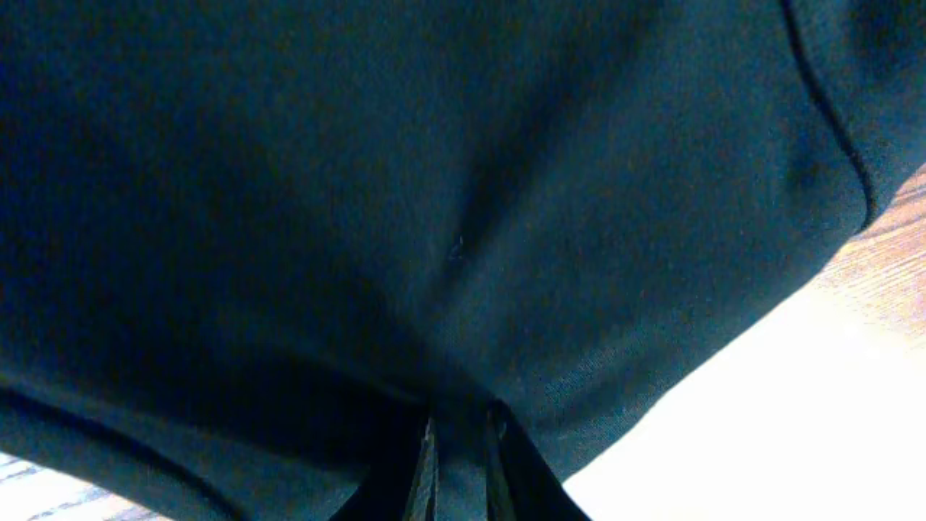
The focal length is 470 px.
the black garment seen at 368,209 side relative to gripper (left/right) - Left.
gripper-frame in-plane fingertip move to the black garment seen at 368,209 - 1.7 centimetres left, then 4.3 centimetres up.
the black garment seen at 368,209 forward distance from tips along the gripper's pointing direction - 1.0 centimetres.
